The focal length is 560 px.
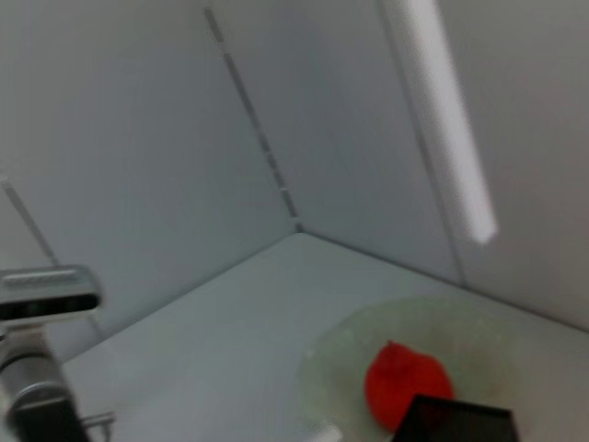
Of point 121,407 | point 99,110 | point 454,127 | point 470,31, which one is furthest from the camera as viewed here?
point 99,110

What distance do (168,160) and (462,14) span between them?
1.894ft

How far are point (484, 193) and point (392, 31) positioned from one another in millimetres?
190

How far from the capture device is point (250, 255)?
1040mm

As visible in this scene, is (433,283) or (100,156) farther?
(100,156)

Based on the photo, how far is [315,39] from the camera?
0.660 metres

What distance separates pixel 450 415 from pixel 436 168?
11.67 inches

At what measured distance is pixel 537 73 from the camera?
1.506 ft

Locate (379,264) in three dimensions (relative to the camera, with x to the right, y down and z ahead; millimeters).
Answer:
(118, 64, 834)

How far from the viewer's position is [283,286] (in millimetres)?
867

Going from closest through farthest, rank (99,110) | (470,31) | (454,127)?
(470,31), (454,127), (99,110)

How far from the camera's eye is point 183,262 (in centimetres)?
97.9

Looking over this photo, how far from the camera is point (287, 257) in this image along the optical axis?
953 millimetres

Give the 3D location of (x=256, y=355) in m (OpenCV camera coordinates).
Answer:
(-0.058, 0.174, 0.726)

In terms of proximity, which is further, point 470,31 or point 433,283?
point 433,283

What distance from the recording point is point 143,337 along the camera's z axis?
864 millimetres

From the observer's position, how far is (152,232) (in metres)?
0.939

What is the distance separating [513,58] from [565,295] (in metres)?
0.250

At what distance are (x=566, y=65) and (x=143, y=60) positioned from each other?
64.4 centimetres

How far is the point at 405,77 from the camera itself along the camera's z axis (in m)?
0.579

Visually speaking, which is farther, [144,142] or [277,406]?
[144,142]

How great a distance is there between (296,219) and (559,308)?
48.3cm

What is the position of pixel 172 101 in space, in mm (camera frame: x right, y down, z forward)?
(-209, -197, 914)
